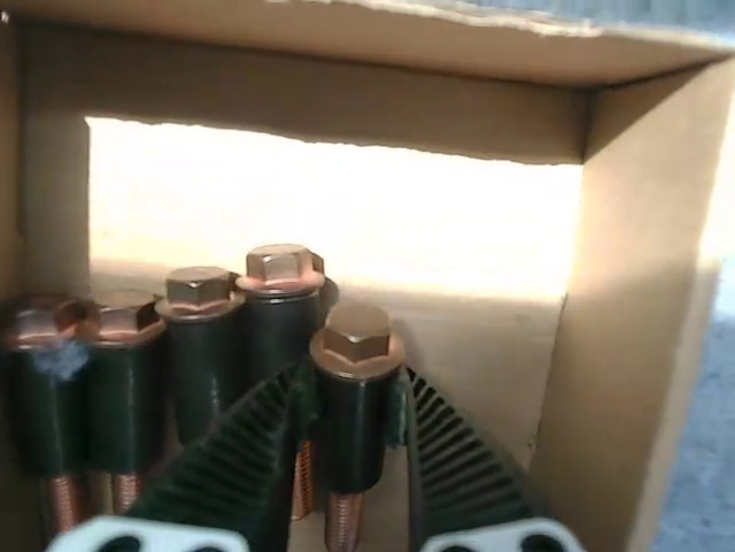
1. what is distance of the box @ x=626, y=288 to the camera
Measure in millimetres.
Maybe 110 mm.
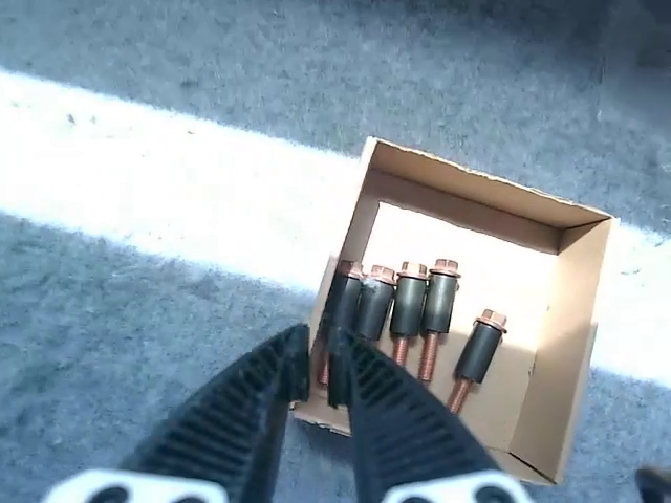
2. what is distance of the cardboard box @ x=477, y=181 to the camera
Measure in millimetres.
Maybe 276 mm.
